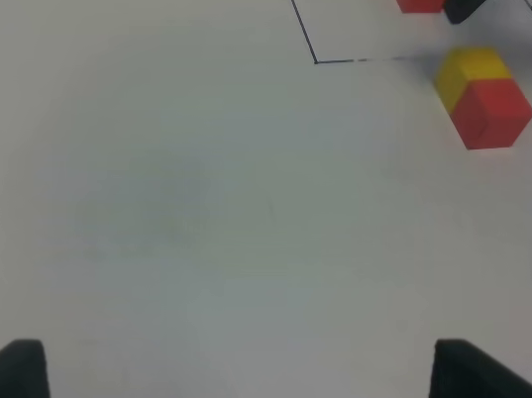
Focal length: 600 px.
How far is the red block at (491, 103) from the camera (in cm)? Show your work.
True size ≈ 5.3 cm
Endpoints: (490, 79), (494, 146)
Size in pixels = √((494 - 490)² + (146 - 79)²) = 67 px
Depth = focal length × true size / size in pixels = 600 × 5.3 / 67 = 47.5 cm
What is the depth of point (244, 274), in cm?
39.8
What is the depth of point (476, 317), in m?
0.39
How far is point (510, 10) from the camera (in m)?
0.61
